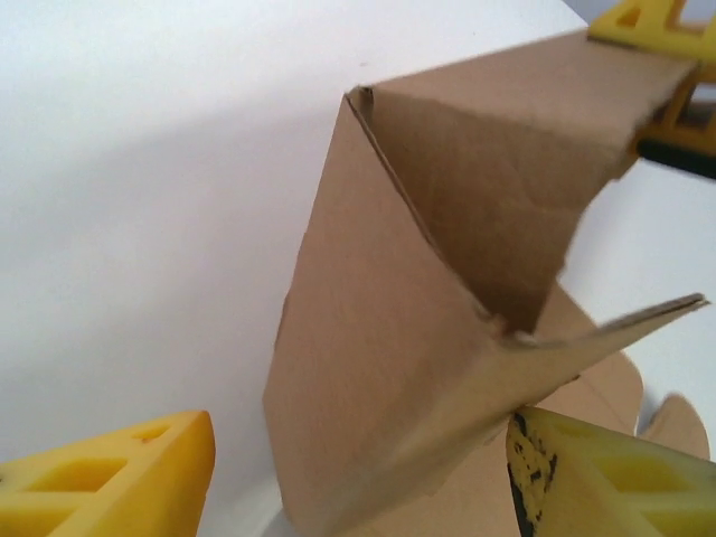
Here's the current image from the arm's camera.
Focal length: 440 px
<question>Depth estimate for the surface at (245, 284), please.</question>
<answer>About 183 millimeters from the camera.</answer>
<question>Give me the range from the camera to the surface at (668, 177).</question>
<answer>Around 407 millimeters.</answer>
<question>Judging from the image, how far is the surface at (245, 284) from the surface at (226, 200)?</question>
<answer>Looks like 43 millimeters.</answer>
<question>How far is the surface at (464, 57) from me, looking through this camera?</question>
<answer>The surface at (464, 57) sits about 356 millimeters away.</answer>
